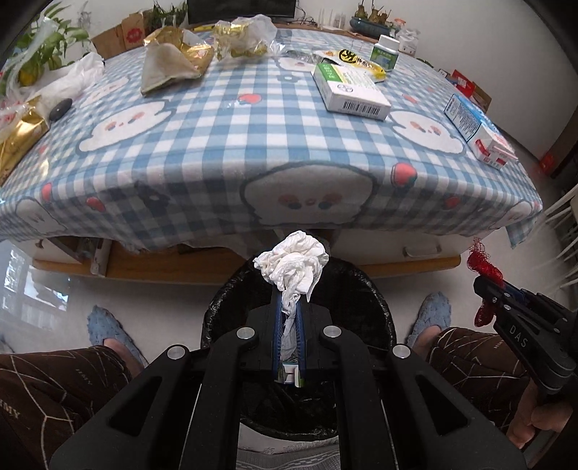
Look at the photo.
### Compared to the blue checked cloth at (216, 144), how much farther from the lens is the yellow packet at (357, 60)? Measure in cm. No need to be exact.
Just about 10 cm.

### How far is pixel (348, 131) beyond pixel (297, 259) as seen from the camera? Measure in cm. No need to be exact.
Around 5 cm deeper.

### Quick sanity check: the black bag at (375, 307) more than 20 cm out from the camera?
Yes

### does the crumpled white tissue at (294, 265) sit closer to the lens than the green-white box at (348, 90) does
Yes

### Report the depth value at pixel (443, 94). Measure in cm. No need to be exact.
It's about 30 cm away.

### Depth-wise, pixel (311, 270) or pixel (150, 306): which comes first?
Pixel (311, 270), I think.

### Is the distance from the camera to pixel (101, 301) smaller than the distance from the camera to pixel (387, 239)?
No

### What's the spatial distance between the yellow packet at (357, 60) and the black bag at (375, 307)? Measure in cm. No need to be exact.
Around 39 cm, point to point.

